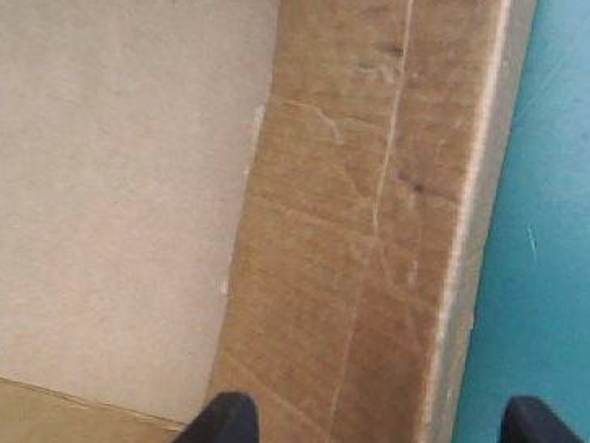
sensor-to-spot at pixel <148, 205> distance: 285 mm
range to the spot at pixel <555, 98>: 253 mm
measured depth of the spot at pixel <477, 383>: 257 mm
camera-to-spot at pixel <535, 93> distance: 254 mm
direct distance the spot at pixel <535, 93>–the spot at pixel <148, 205>: 137 mm
the spot at pixel <477, 383> to the spot at pixel <534, 356> dist: 21 mm
the spot at pixel <548, 193> → the spot at pixel <112, 258> length: 151 mm
